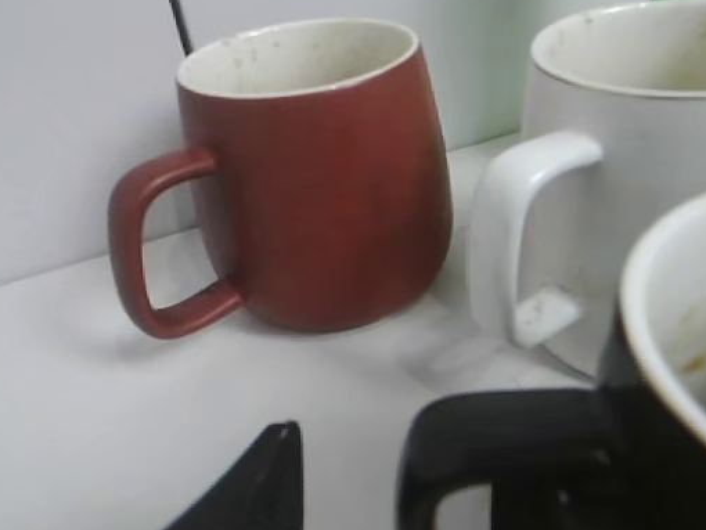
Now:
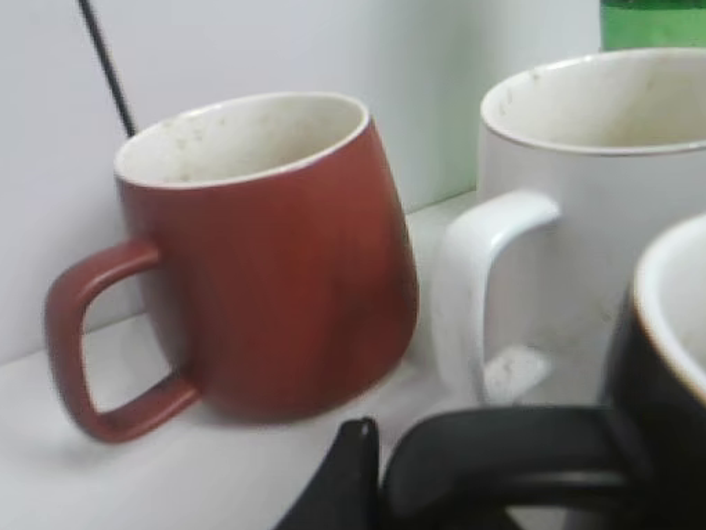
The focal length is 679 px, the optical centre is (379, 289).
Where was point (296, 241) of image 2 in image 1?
[344, 162]
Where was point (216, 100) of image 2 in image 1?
[272, 22]
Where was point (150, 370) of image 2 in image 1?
[196, 279]
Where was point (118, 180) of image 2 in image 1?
[179, 89]
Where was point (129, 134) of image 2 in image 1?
[188, 54]
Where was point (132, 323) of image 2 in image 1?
[179, 238]
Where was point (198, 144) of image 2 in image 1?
[254, 64]
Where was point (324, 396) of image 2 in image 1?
[358, 313]
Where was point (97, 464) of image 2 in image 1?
[147, 361]
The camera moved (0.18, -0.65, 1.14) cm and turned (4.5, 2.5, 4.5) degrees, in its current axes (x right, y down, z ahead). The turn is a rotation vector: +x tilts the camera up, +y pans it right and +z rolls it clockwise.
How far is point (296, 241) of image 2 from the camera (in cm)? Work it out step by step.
In image 1: (344, 162)
Lens distortion: small
Corrected for the turn = (344, 162) rotated by (-4.5, -2.5, -4.5) degrees = (307, 220)
Parallax in y = 220 - 241 = -21 px
Pixels from centre = 220 - 289 = -69 px
Depth = (focal length × move down - pixels from centre × move ahead) / parallax = (679 × (-0.65) - (-69) × 1.14) / (-21) = (-441.35 - (-78.66)) / (-21) = -362.69 / (-21) = 17.3 cm
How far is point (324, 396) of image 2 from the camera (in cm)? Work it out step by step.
In image 1: (358, 313)
Lens distortion: small
Corrected for the turn = (358, 313) rotated by (-4.5, -2.5, -4.5) degrees = (332, 369)
Parallax in y = 369 - 396 = -27 px
Pixels from centre = 369 - 289 = 80 px
Depth = (focal length × move down - pixels from centre × move ahead) / parallax = (679 × (-0.65) - 80 × 1.14) / (-27) = (-441.35 - 91.2) / (-27) = -532.55 / (-27) = 19.7 cm
